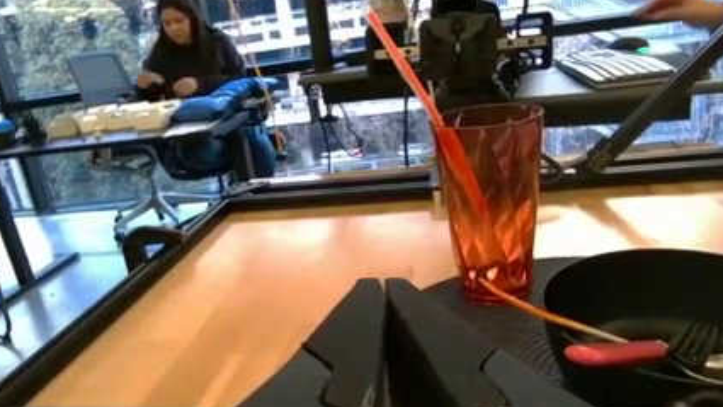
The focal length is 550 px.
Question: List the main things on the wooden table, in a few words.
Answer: Red cup, straw, black bowl, fork, dark mat

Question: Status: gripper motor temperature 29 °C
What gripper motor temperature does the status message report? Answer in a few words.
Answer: 29 °C

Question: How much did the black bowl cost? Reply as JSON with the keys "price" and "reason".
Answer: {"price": null, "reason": "The photo doesn't show what the bowl cost."}

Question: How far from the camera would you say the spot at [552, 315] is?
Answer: Approx. 36.2 cm

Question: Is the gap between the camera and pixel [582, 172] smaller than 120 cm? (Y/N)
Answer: Y

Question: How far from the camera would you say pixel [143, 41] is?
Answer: Approx. 348.8 cm

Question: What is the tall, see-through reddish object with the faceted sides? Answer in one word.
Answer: Cup

